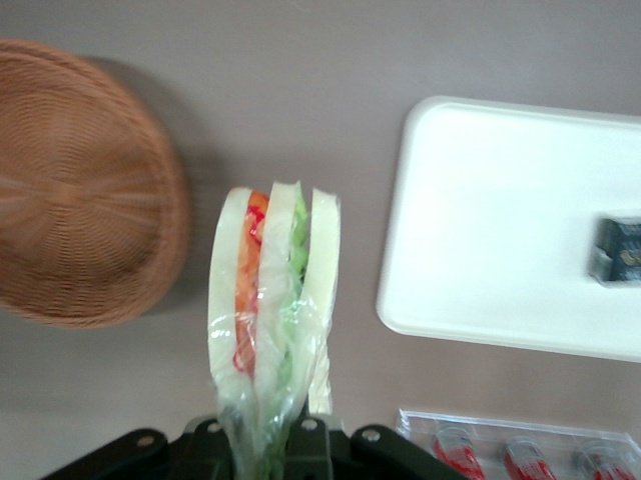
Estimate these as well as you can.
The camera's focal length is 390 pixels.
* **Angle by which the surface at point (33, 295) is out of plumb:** 36°
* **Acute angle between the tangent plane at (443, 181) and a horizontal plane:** 1°
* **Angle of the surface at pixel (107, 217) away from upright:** 89°
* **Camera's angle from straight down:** 18°
